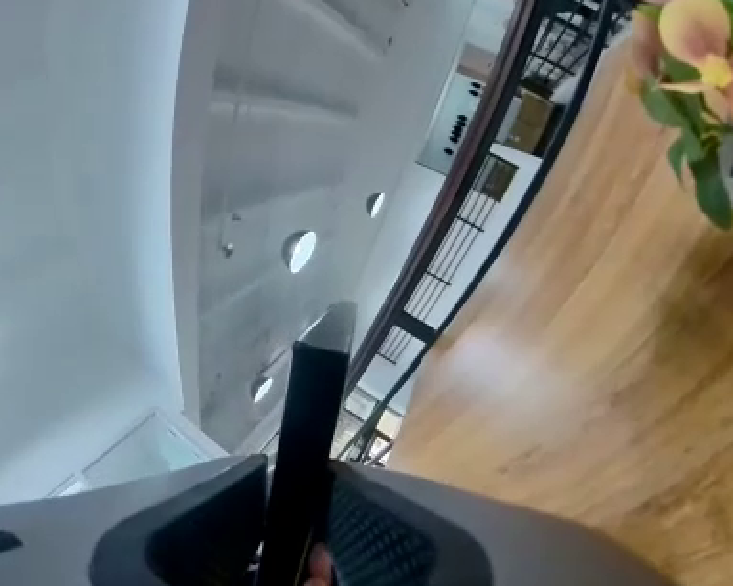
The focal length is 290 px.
how far away is the spot at (37, 403) from the camera in this shot
(in feet)
=> 4.7
Distance of the spot at (94, 424) from the lens? (in feet)
=> 5.5
If I'm looking through this camera, how far away is the spot at (134, 418)? (in feet)
=> 6.3
Is the spot at (412, 293) nearer to the point the photo was taken from than the spot at (450, 106)? Return a boolean.
=> True
